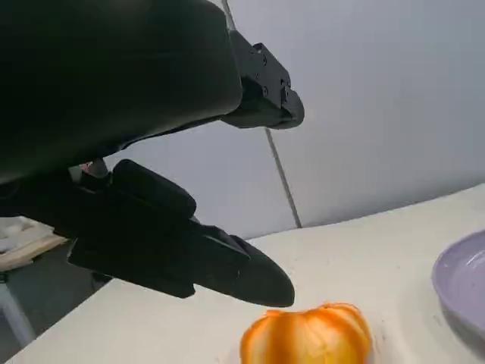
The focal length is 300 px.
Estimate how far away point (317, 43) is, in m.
0.49
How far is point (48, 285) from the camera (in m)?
1.30
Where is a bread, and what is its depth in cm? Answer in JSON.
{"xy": [307, 337], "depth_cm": 22.7}
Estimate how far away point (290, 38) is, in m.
0.50
